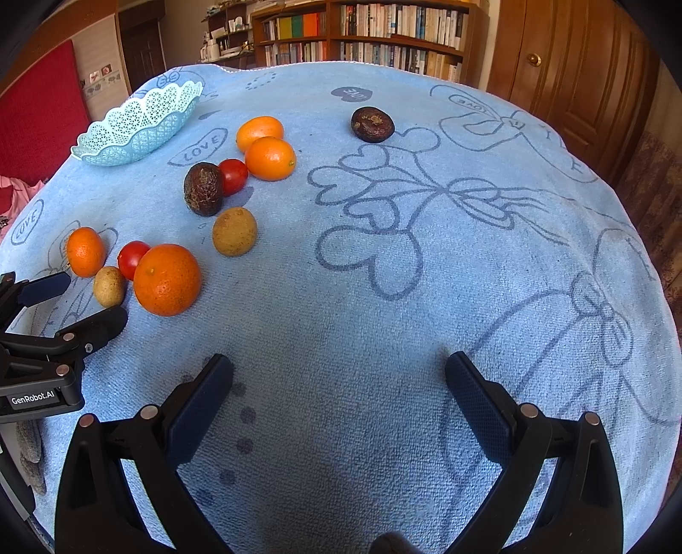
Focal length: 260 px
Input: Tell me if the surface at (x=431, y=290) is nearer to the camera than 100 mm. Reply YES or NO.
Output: NO
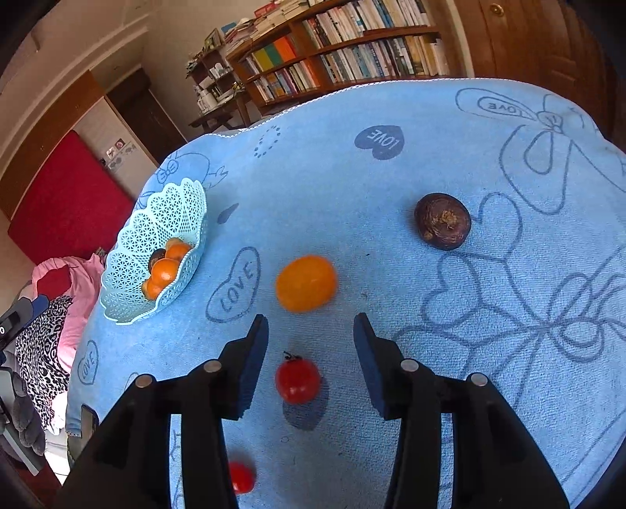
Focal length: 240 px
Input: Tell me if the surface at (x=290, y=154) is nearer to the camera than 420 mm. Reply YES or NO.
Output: YES
